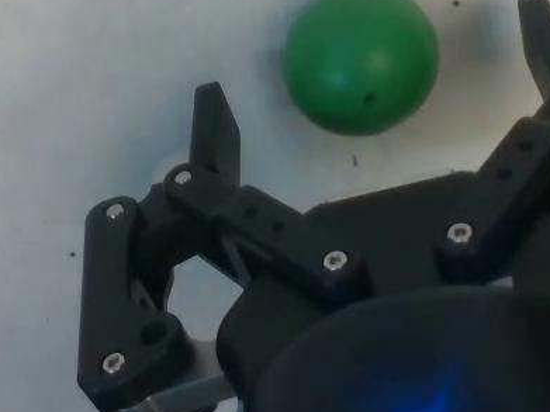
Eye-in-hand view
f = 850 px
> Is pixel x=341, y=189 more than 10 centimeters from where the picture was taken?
yes
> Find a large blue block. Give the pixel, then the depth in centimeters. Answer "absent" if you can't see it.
absent
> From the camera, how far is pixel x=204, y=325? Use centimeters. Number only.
34.9
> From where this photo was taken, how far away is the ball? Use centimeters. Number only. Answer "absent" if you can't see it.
22.0
